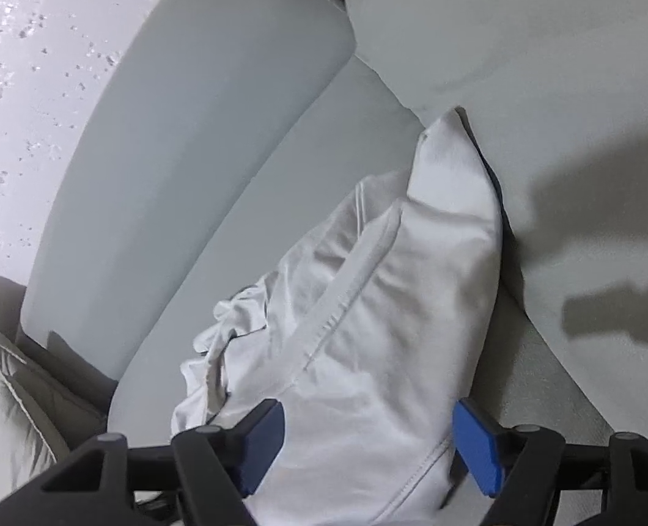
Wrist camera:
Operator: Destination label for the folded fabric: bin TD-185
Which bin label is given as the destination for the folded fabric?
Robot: TD-185
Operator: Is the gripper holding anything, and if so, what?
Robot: Nothing clearly gripped; its jaws are open
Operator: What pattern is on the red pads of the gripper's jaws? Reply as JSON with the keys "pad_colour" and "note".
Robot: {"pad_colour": "blue", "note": "The pads are blue, not red, and no pattern is visible on them."}
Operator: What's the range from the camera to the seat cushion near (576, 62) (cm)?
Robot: 18.7 cm
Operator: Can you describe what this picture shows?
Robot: A crumpled white cloth item lies on a grey upholstered sofa, with the open black and blue jaws of a gripper at the bottom of the view.
